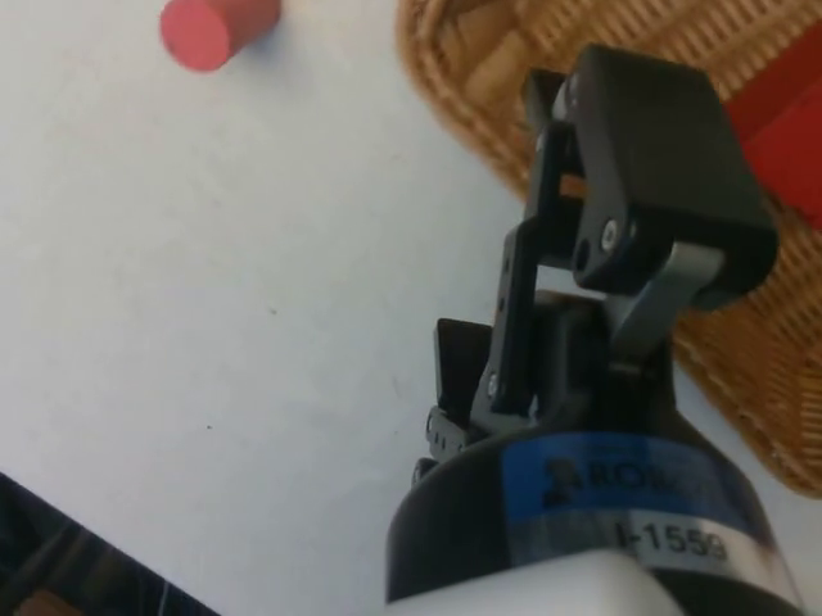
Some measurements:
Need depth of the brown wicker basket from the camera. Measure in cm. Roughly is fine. 35 centimeters
